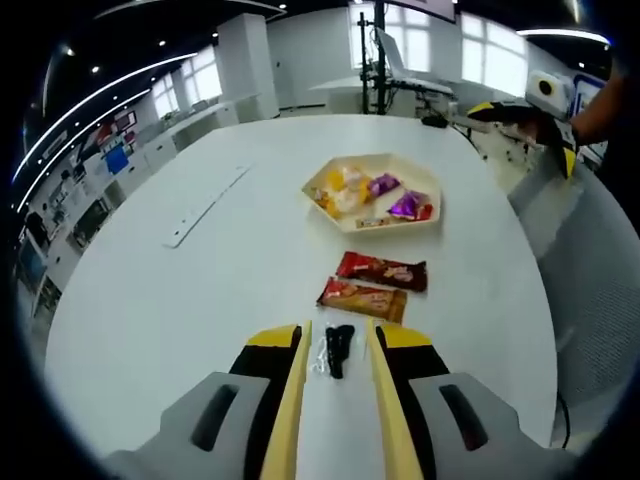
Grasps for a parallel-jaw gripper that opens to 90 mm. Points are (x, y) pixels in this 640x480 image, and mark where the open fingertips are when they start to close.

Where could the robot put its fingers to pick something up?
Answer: [[329, 316], [342, 392]]

